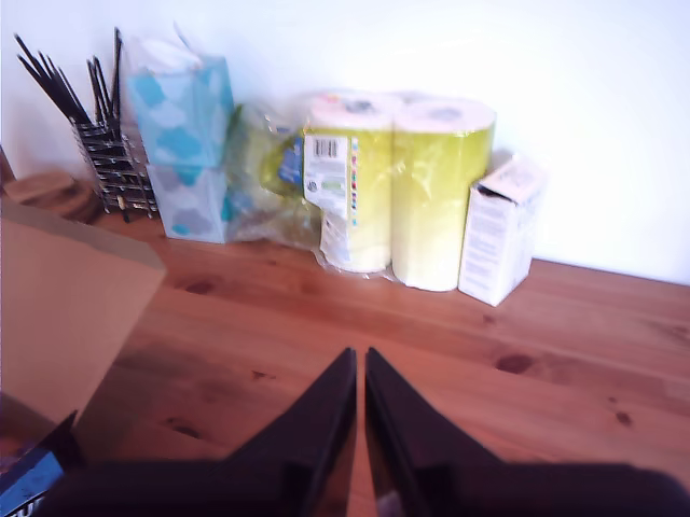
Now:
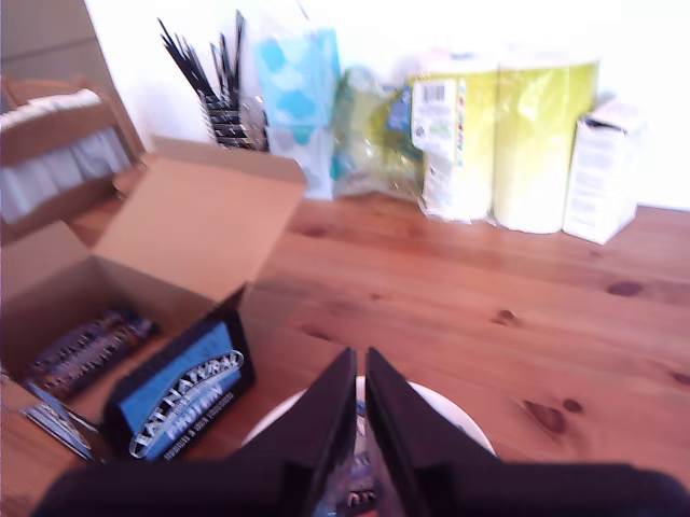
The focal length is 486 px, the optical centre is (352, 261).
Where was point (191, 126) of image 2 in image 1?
[68, 148]
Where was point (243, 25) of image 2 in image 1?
[122, 44]
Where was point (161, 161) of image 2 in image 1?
out of view
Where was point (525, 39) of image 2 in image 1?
[422, 91]
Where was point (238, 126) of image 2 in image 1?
[120, 156]
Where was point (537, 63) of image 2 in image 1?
[430, 125]
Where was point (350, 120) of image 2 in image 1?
[243, 160]
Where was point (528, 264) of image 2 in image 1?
[422, 332]
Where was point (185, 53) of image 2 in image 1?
[51, 76]
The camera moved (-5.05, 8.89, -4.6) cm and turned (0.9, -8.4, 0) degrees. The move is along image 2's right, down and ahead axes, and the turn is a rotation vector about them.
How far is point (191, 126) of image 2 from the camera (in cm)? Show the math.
In image 1: (68, 148)
Lens distortion: small
With the camera's turn undone = (68, 148) rotated by (-0.9, 8.4, 0) degrees = (157, 164)
Parallax in y = 164 - 126 = 38 px
Pixels from centre = 164 - 261 = -97 px
Depth = (focal length * move down - pixels from centre * move ahead) / parallax = (486 * 8.89 - (-97) * (-4.6)) / 38 = (4320.54 - 446.2) / 38 = 3874.34 / 38 = 102.0 cm
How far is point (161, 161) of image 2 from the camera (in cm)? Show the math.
In image 1: out of view, so can't triangulate
Estimated depth ~ 58.3 cm
